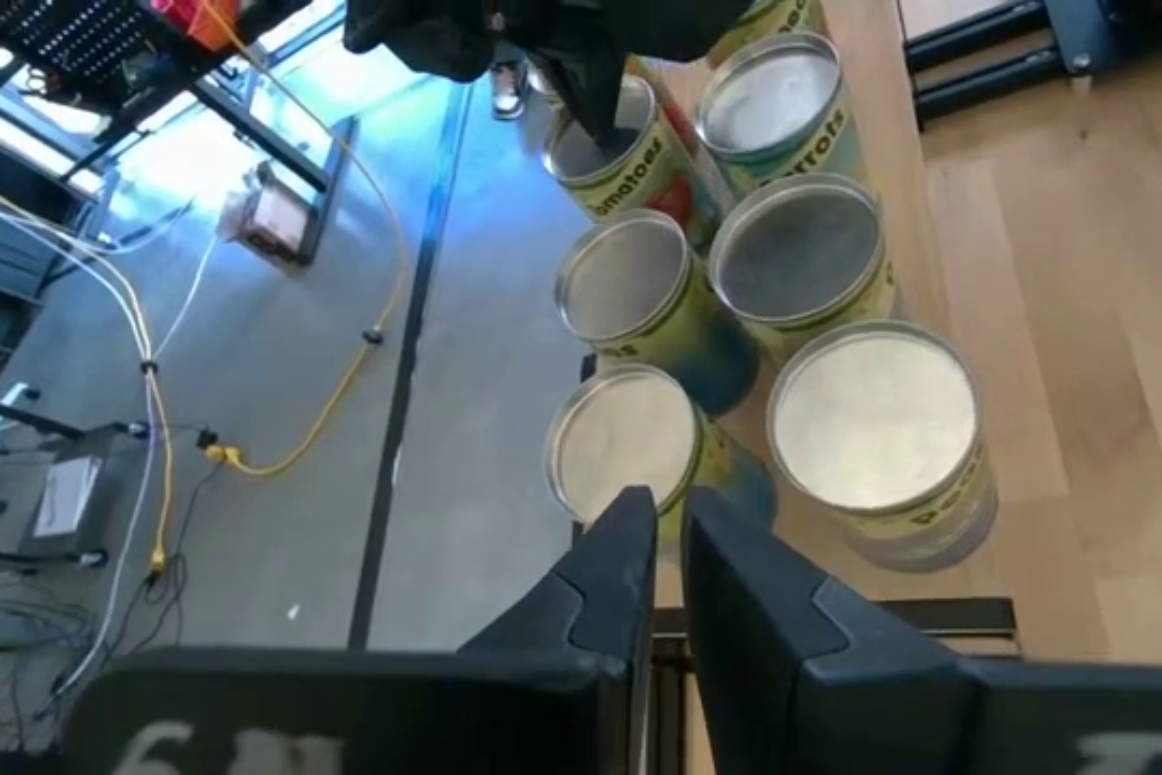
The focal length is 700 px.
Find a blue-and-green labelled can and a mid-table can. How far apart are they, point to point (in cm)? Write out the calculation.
Blue-and-green labelled can: pixel (640, 304), depth ≈ 30.2 cm
Mid-table can: pixel (640, 173), depth ≈ 35.7 cm
Gap in the image plane ≈ 7.5 cm
Depth gap = 35.7 − 30.2 = 5.5 cm
Distance = √(gap in the image plane² + depth gap²) = √(7.5² + 5.5²) = 9.3 cm
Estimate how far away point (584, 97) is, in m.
0.336
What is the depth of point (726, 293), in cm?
28.1
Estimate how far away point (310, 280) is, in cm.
262.8
